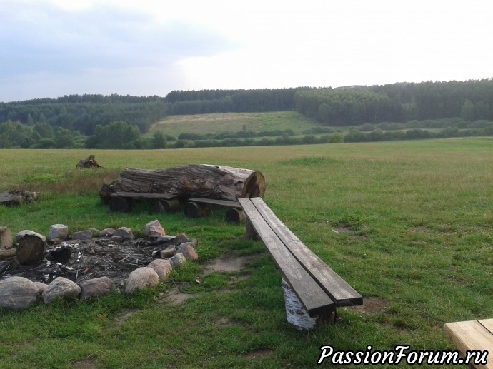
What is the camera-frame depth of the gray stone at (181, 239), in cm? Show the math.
Opposite edges: (173, 241), (187, 236)
True span parallel to the image plane ≈ 24.8 cm
Span in the image = √((187 − 173)² + (241 − 236)²) = 15 px
Focal length ≈ 460 px
Depth = focal length × true span / span in the image = 460 × 24.8 / 15 = 760.5 cm
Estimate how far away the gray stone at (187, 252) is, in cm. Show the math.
Opposite edges: (176, 253), (197, 253)
True span parallel to the image plane ≈ 31.1 cm
Span in the image = 197 − 176 = 21 px
Depth = focal length × true span / span in the image = 460 × 31.1 / 21 = 681.2 cm
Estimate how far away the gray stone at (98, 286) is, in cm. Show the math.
Opposite edges: (81, 290), (113, 284)
True span parallel to the image plane ≈ 37.6 cm
Span in the image = √((113 − 81)² + (290 − 284)²) = 33 px
Depth = focal length × true span / span in the image = 460 × 37.6 / 33 = 524.1 cm
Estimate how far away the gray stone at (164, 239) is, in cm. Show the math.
Opposite edges: (156, 239), (175, 237)
True span parallel to the image plane ≈ 32.8 cm
Span in the image = √((175 − 156)² + (239 − 237)²) = 19 px
Depth = focal length × true span / span in the image = 460 × 32.8 / 19 = 794.1 cm
